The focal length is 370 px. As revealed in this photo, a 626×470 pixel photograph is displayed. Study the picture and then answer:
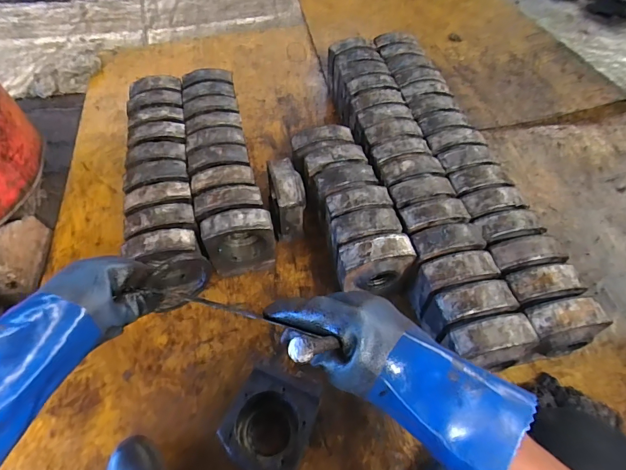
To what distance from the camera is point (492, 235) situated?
86.5 centimetres

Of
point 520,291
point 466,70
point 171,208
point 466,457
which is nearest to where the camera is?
point 466,457

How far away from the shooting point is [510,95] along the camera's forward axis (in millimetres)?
1493

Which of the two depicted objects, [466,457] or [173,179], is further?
[173,179]

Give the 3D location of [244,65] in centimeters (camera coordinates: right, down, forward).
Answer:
(-28.8, -71.5, 156.0)

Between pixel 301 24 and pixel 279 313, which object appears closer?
pixel 279 313

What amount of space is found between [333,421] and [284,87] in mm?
1213

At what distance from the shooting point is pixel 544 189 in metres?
1.233

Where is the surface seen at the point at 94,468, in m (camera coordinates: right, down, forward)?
(-0.438, 0.467, 0.742)

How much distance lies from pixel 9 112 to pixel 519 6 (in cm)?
227.7

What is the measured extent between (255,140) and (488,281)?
88.7 centimetres

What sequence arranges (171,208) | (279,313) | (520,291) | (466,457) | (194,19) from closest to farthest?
(466,457), (279,313), (520,291), (171,208), (194,19)

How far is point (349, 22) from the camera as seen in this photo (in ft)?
5.917

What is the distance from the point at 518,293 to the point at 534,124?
0.953m

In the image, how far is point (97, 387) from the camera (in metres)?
0.823

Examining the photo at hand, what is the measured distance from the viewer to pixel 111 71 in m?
1.528

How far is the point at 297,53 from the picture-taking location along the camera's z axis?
1614mm

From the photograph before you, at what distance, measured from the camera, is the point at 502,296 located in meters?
0.766

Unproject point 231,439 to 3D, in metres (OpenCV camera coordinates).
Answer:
(-0.153, 0.383, 0.694)

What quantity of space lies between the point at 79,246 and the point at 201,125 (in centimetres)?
48.0

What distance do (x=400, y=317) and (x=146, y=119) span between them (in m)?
0.996

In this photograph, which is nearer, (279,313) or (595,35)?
(279,313)

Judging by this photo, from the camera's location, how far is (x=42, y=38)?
1.733 meters
